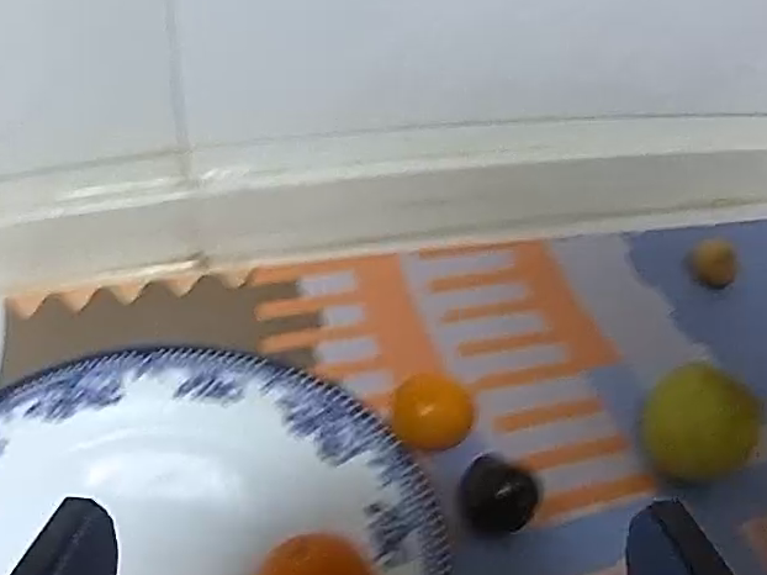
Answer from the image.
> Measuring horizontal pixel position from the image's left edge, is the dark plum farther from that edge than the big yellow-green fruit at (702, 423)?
no
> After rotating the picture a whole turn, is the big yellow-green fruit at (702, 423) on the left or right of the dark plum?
right
